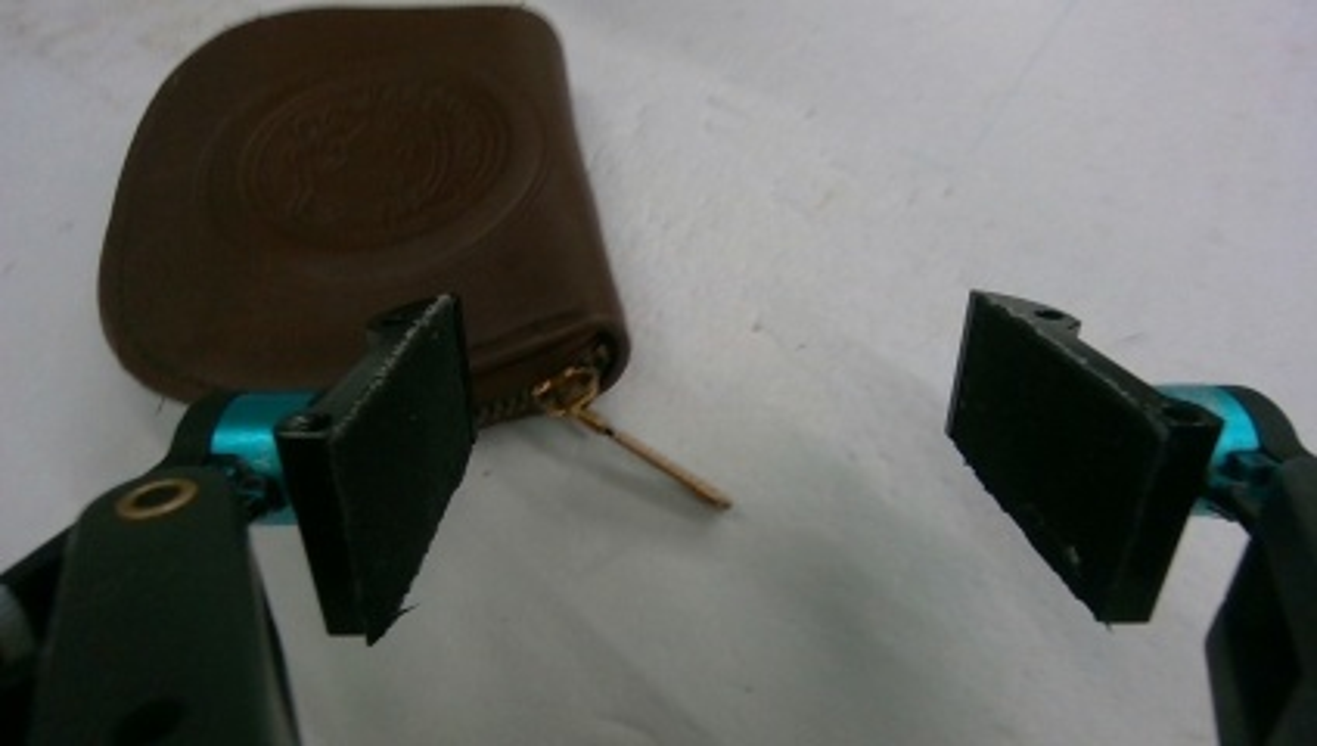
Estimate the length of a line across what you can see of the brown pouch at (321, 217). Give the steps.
Physical size ≈ 8.2 cm
Edges: (111, 221), (596, 212)
Size in pixels = sqrt((596 - 111)^2 + (221 - 212)^2) = 485 px
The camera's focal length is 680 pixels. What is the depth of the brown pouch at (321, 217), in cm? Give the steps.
Distance from the camera = focal length * physical size / size in pixels = 680 * 8.2 / 485 = 11.5 cm
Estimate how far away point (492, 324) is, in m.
0.107
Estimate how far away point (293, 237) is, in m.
0.112
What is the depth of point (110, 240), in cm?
11.2
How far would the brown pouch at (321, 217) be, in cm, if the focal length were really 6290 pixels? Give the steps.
Distance from the camera = focal length * physical size / size in pixels = 6290 * 8.2 / 485 = 106.3 cm
